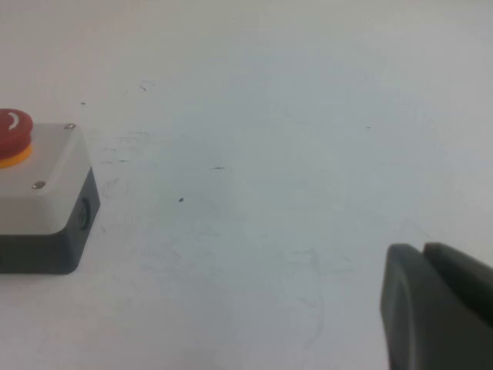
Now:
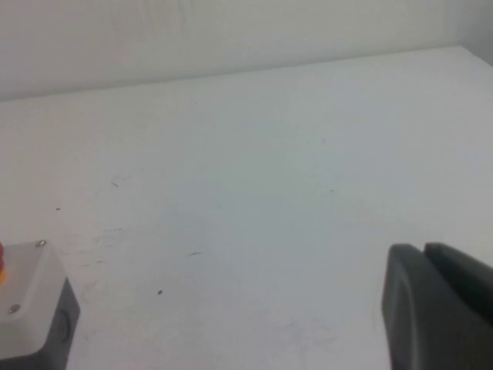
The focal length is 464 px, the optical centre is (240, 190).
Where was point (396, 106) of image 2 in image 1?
[447, 53]
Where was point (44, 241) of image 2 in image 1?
[73, 125]
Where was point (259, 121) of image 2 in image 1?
[299, 47]
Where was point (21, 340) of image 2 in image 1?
[43, 218]
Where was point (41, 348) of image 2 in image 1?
[61, 230]
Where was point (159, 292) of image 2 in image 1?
[180, 200]
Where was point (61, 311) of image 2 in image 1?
[82, 199]
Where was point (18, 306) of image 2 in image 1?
[43, 183]
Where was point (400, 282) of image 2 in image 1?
on the gripper
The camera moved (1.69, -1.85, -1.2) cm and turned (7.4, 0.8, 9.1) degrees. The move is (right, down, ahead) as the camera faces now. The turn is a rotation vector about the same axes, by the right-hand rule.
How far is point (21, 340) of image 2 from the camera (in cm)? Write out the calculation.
Match in image 1: (43, 218)
Lens distortion: small
Without the rotation = (43, 218) rotated by (-7.4, -0.8, -9.1) degrees = (43, 312)
Shift in y = 312 − 340 = -28 px
Pixels from centre = 312 − 190 = 122 px
Depth = (focal length × move down − pixels from centre × move ahead) / shift = (464 × (-1.85) − 122 × (-1.2)) / (-28) = (-858.4 − (-146.4)) / (-28) = -712 / (-28) = 25.4 cm
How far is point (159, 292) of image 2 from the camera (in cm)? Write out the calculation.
Match in image 1: (180, 200)
Lens distortion: small
Without the rotation = (180, 200) rotated by (-7.4, -0.8, -9.1) degrees = (180, 270)
Shift in y = 270 − 292 = -22 px
Pixels from centre = 270 − 190 = 80 px
Depth = (focal length × move down − pixels from centre × move ahead) / shift = (464 × (-1.85) − 80 × (-1.2)) / (-22) = (-858.4 − (-96)) / (-22) = -762.4 / (-22) = 34.7 cm
